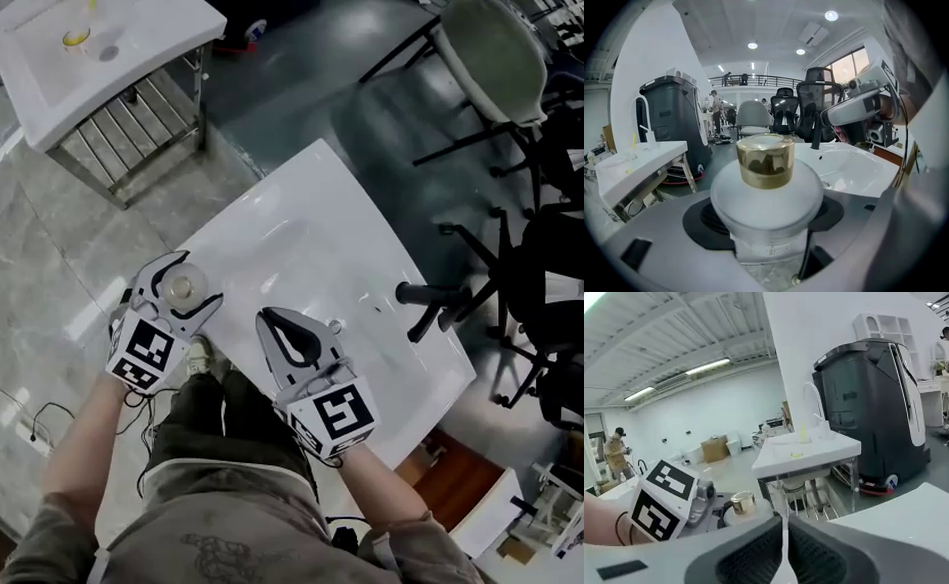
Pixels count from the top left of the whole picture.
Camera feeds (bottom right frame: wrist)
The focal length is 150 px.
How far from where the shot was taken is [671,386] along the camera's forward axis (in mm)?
4461

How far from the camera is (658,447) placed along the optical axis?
200.82 inches

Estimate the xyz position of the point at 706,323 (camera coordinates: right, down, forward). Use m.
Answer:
(-1.137, -2.073, 2.392)

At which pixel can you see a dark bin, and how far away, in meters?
(872,413), 0.799 meters

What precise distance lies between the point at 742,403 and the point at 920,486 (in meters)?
4.779

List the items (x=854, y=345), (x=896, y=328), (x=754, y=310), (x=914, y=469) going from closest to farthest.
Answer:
(x=854, y=345), (x=914, y=469), (x=896, y=328), (x=754, y=310)

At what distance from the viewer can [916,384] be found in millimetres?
811

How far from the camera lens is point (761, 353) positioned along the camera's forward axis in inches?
165.14

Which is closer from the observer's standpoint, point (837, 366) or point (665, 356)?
point (837, 366)

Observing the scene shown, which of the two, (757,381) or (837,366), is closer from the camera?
(837,366)

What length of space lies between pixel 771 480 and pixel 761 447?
100.6 cm

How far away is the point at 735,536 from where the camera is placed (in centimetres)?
7.7

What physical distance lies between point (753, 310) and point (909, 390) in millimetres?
2771

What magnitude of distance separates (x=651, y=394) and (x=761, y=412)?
12.666ft

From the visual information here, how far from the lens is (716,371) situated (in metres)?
4.497

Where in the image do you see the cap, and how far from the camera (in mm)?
[742,501], 196 mm

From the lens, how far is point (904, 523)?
18.2 cm

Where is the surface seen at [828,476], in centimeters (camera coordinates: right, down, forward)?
(57.5, 36.4, 135.9)

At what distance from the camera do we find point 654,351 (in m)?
2.739
